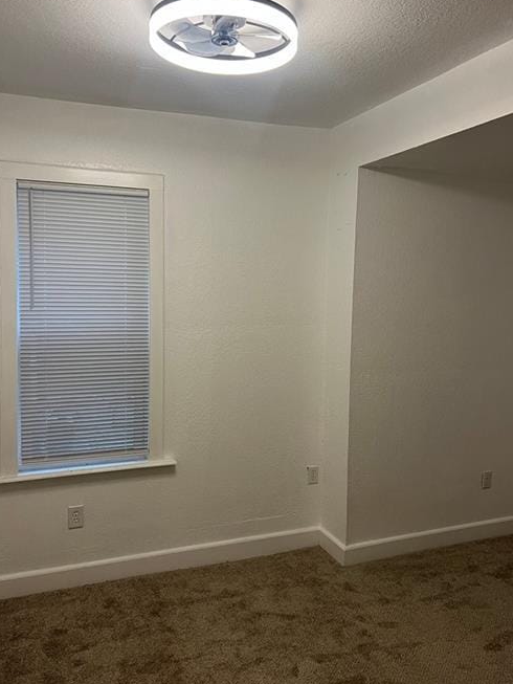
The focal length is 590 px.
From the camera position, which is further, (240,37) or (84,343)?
(84,343)

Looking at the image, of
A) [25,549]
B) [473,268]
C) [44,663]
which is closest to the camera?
[44,663]

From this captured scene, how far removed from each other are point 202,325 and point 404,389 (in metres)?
1.24

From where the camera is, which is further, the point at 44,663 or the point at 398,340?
the point at 398,340

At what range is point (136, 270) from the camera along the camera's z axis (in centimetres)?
311

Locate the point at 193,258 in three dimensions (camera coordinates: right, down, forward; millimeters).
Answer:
(-344, -455, 3208)

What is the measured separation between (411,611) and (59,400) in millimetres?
2042

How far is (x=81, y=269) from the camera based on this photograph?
118 inches

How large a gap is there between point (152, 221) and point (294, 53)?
4.34 ft

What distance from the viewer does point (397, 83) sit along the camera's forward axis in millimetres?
2614

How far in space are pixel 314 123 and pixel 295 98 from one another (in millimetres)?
466

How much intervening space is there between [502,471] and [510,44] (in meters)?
2.65

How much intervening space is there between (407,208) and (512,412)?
1.54 meters

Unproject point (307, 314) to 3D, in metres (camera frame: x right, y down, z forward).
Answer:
(0.30, -0.16, 3.49)

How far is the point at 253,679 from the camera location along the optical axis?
237 centimetres

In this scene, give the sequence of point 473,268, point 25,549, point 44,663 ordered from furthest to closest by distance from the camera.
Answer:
1. point 473,268
2. point 25,549
3. point 44,663

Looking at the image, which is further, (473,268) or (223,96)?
(473,268)

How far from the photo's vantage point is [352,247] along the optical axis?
3.24 metres

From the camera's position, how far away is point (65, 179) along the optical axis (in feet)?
9.56

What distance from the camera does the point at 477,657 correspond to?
8.31ft

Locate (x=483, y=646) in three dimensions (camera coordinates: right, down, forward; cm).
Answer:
(100, 134, 261)

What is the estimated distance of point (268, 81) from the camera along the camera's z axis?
257 cm

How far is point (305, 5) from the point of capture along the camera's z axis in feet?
6.16
